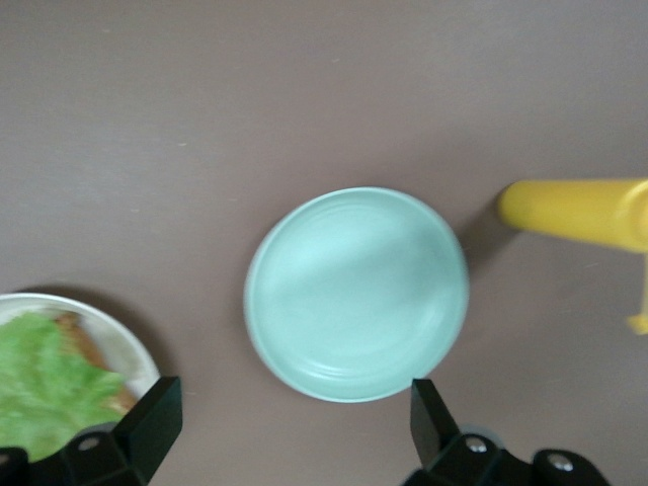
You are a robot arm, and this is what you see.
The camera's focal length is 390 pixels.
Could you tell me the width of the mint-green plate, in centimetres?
20.2 centimeters
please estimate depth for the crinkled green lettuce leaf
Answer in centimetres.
31.3 centimeters
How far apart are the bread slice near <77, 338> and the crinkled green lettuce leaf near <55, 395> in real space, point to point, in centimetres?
4.6 centimeters
